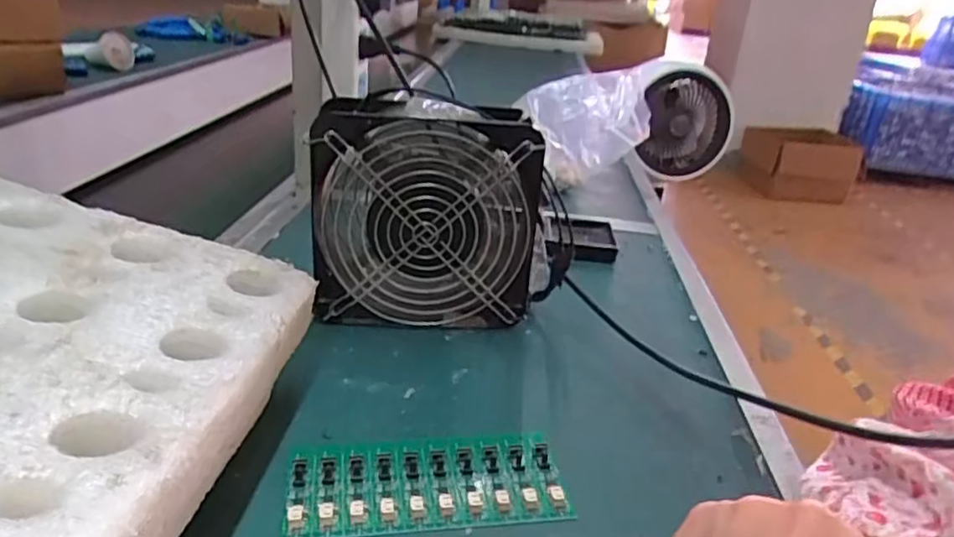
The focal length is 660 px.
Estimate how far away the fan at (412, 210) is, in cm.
46.4
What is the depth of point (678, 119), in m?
1.40
